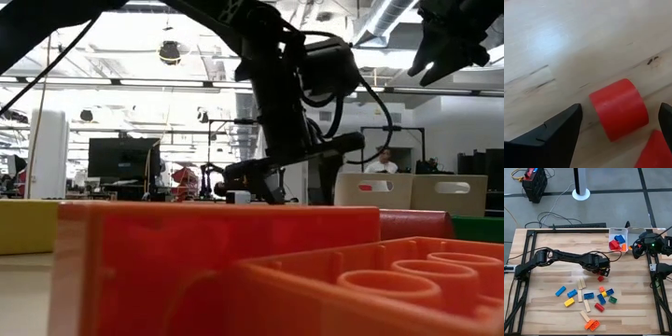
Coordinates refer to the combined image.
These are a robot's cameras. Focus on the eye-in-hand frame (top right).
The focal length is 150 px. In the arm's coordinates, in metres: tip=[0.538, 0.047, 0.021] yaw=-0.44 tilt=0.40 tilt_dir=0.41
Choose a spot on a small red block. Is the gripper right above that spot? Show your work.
Small red block: pixel (618, 109)
Where the gripper would land: (618, 111)
Error right in the image ≈ -0.007 m
Error up in the image ≈ 0.007 m
Image right, in the arm's axes = (cos(yaw), sin(yaw)) = (cos(-0.44), sin(-0.44)) = (0.905, -0.426)
Image up, in the arm's axes = (-sin(yaw), cos(yaw)) = (0.426, 0.905)
Move = error right × image right + error up × image up = -0.007 × (0.905, -0.426) + 0.007 × (0.426, 0.905) = (-0.003, 0.009) m
Target = tip + move = (0.538, 0.047) + (-0.003, 0.009) = (0.535, 0.056) m
Length of the move = √((-0.003)² + 0.009²) = 0.009 m
Lined up (within 0.02 m)? 0.009 < 0.02, so yes
